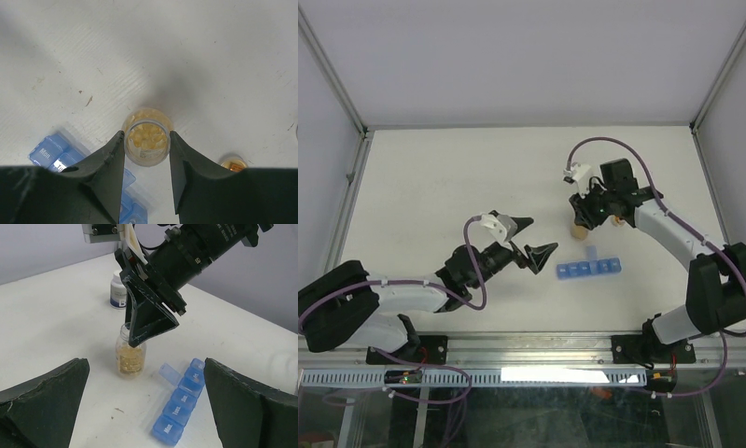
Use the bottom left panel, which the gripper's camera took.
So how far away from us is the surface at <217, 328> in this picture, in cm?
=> approx. 52.0cm
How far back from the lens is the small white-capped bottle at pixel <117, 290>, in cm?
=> approx. 48.2cm
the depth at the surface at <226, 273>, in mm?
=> approx. 644mm
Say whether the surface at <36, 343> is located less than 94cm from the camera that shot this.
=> yes
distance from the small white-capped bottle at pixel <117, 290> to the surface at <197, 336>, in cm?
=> approx. 22.1cm
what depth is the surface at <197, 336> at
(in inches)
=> approx. 19.1in
